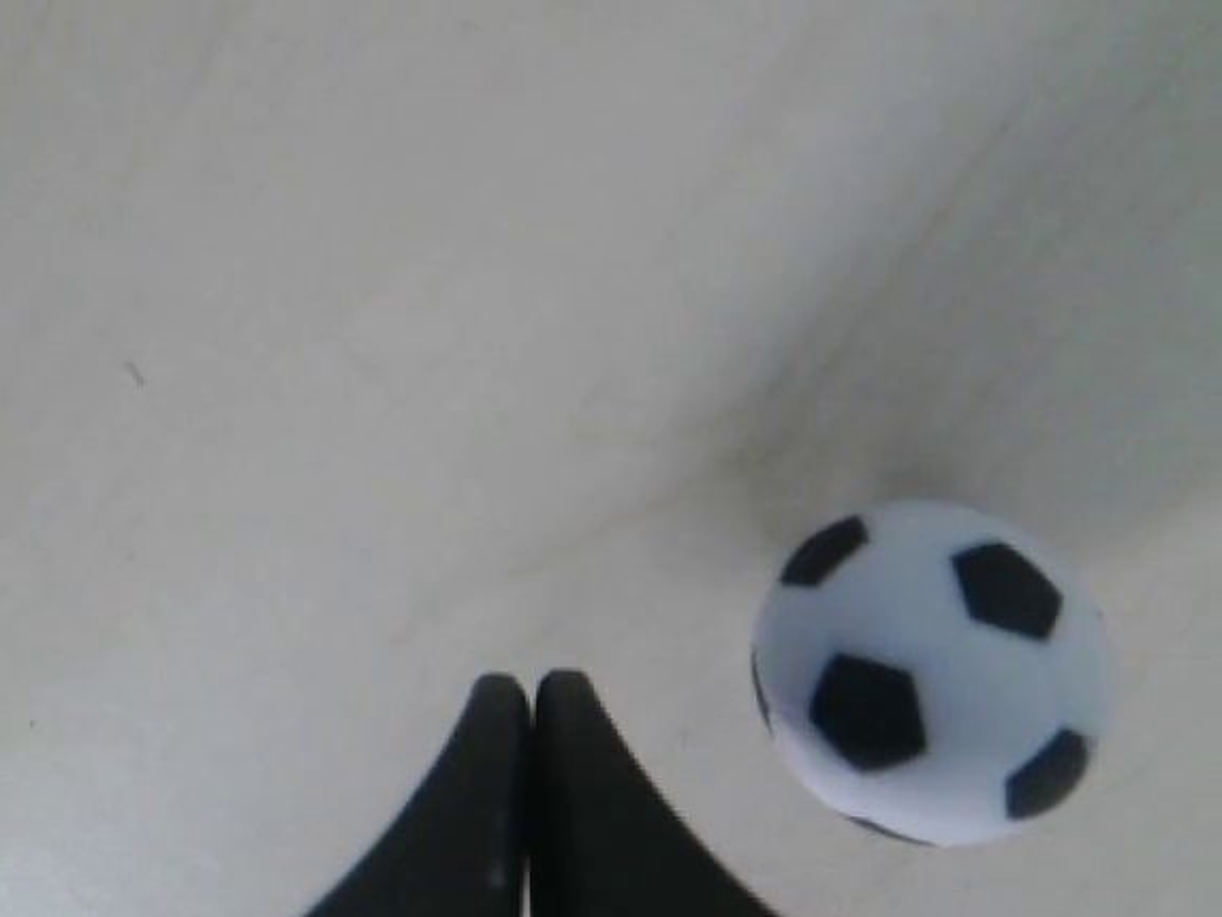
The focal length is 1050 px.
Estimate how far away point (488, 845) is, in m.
0.08
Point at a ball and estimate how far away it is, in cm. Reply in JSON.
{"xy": [934, 653], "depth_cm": 9.9}
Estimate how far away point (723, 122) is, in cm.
11.4
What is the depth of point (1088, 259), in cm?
11.5
